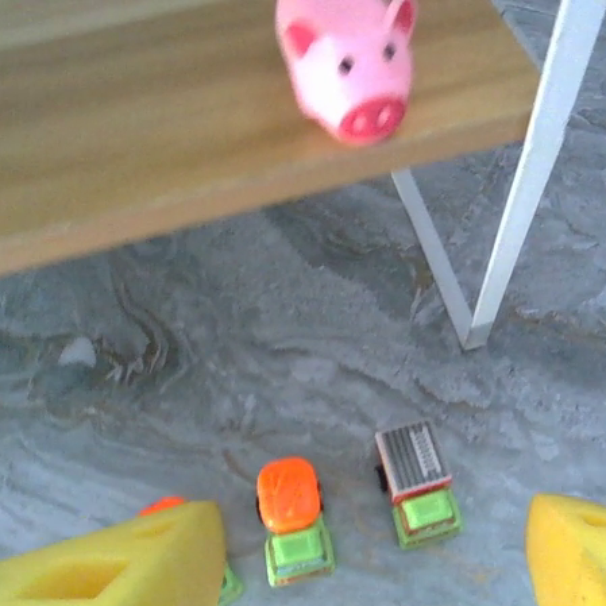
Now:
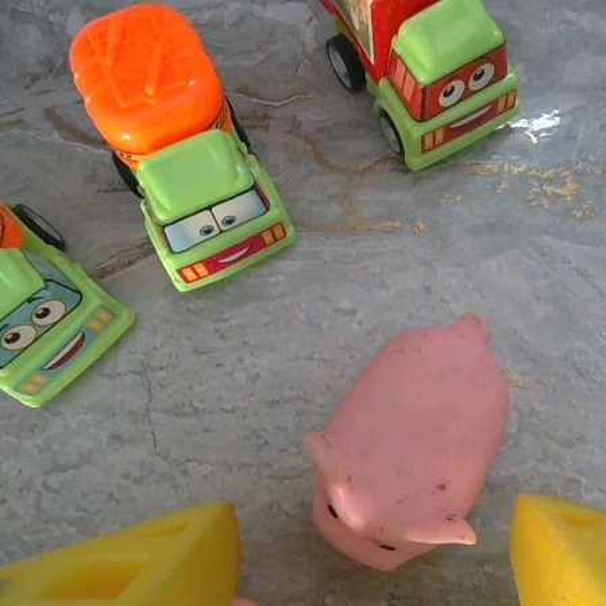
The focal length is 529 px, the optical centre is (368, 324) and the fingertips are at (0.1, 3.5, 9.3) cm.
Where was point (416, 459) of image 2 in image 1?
out of view
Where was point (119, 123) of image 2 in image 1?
[272, 519]
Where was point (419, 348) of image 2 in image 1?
out of view
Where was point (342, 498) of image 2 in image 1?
out of view
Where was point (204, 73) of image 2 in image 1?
[313, 497]
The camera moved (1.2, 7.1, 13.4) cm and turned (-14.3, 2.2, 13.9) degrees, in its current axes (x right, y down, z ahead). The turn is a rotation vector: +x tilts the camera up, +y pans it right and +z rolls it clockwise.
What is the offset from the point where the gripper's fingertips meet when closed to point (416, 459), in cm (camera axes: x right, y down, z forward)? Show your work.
Match in image 1: out of view, so can't triangulate
Depth by eye ≈ 8.9 cm
Right of the camera = (x − centre x) × depth ÷ focal length = (416 − 368) × 8.9 ÷ 529 = 0.8 cm
Down from the camera = (y − centre y) × depth ÷ focal length = (459 − 324) × 8.9 ÷ 529 = 2.3 cm
From the fingertips = (right, down, depth) − fingertips = (0.8, 2.3, 8.9) − (0.1, 3.5, 9.3) = (0.7, -1.2, -0.4) cm
If I closed now, would that point be between the fingertips? maybe
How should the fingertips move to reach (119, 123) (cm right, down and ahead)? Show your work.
Match in image 1: (272, 519)
Lens distortion: small
With the camera's turn undone = (272, 519) rotated by (14.3, -2.2, -13.9) degrees = (289, 399)
Parallax in y = 399 − 123 = 276 px
Pixels from centre = 399 − 324 = 75 px
Depth = (focal length × move down − pixels from centre × move ahead) ÷ parallax = (529 × 7.1 − 75 × 13.4) ÷ 276 = (3755.9 − 1005) ÷ 276 = 2750.9 ÷ 276 = 10.0 cm
Right of the camera = (x − centre x) × depth ÷ focal length = (119 − 368) × 10.0 ÷ 529 = -4.7 cm
Down from the camera = (y − centre y) × depth ÷ focal length = (123 − 324) × 10.0 ÷ 529 = -3.8 cm
From the fingertips = (right, down, depth) − fingertips = (-4.7, -3.8, 10.0) − (0.1, 3.5, 9.3) = (-4.8, -7.3, 0.7) cm
If I closed now, would that point be between the fingertips? no
